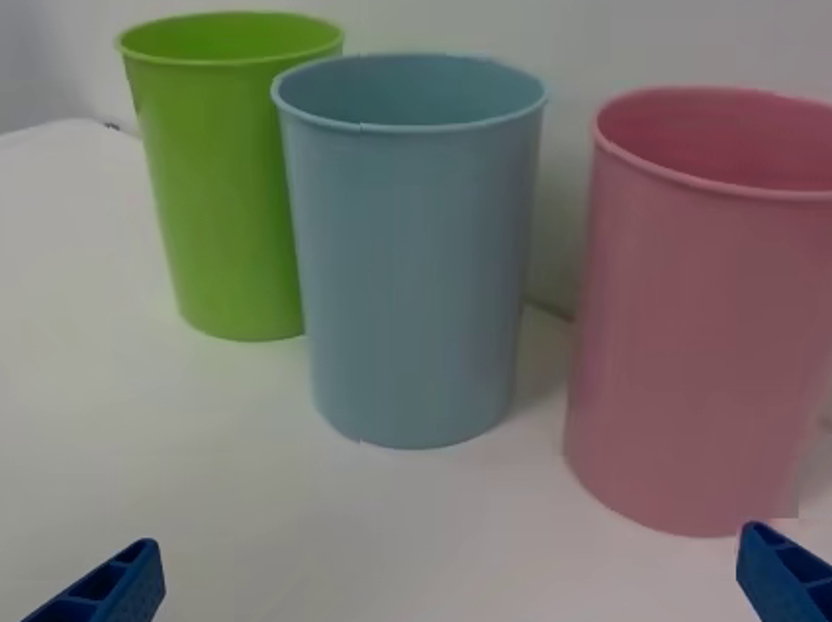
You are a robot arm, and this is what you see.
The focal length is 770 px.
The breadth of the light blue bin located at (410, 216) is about 14.1 cm.
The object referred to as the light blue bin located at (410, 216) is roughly 26.3 cm long.
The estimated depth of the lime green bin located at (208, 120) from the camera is 51.9 cm.
